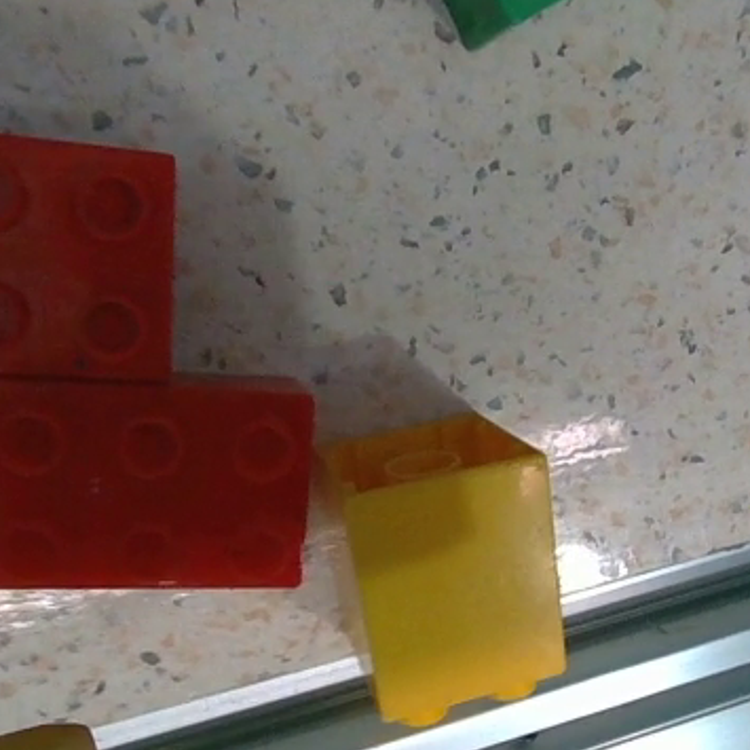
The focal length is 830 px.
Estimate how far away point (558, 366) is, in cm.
15.4
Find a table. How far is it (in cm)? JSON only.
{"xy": [748, 239], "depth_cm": 15.7}
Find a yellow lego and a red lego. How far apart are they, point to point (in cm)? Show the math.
Yellow lego: at (442, 567), depth ≈ 12.4 cm
Red lego: at (83, 478), depth ≈ 11.7 cm
Difference in the image plane ≈ 5.3 cm
Depth difference = 12.4 − 11.7 = 0.7 cm
Distance = √(difference in the image plane² + depth difference²) = √(5.3² + 0.7²) = 5.3 cm
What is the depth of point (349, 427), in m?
0.15
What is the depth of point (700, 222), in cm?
15.4
